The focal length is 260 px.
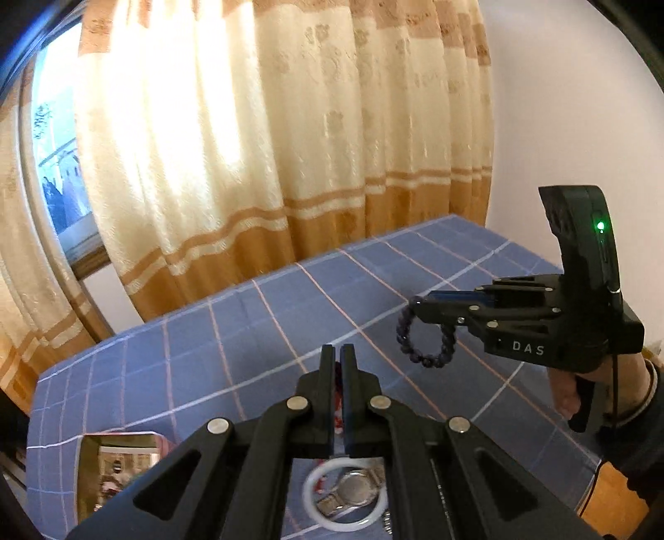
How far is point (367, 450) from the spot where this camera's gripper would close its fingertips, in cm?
6.7

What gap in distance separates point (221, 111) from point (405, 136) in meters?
0.713

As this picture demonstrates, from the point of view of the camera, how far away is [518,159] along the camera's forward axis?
1.107 meters

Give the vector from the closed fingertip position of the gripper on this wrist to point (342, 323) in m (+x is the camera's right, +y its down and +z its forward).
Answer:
(0.012, 0.016, 0.221)

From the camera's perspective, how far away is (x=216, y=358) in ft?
1.032

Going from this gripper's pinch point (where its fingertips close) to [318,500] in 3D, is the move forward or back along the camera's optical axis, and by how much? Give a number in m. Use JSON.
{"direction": "forward", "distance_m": 0.036}

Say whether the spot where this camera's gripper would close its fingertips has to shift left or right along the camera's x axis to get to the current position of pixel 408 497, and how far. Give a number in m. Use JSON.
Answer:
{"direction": "right", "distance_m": 0.017}

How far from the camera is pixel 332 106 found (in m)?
0.650

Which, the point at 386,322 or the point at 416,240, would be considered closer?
the point at 386,322

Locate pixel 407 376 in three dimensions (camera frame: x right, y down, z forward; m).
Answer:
(0.085, 0.103, 0.273)

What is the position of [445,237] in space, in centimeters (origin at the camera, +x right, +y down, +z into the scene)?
(24.9, -10.9, 52.9)

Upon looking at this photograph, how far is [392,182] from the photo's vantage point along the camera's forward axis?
1.016 metres

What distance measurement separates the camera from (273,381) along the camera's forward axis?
0.931ft

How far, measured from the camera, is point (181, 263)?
24.10 inches

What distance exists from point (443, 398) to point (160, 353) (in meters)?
0.396

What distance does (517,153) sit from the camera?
1.094 metres

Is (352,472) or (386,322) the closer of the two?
(352,472)

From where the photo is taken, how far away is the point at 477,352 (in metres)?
0.282

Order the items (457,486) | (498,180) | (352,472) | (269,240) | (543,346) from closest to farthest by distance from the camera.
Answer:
(457,486) → (543,346) → (352,472) → (269,240) → (498,180)

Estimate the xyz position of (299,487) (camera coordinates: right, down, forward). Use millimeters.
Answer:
(-32, 185, 180)

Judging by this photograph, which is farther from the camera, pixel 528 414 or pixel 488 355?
pixel 488 355

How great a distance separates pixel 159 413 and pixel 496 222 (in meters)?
1.901

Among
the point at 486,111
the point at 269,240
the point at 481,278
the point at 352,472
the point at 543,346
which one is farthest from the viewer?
the point at 486,111

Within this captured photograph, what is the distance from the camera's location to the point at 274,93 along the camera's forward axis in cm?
56.0

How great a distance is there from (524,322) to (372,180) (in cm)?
90.1

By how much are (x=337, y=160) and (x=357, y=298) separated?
553mm

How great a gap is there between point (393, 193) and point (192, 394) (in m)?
1.037
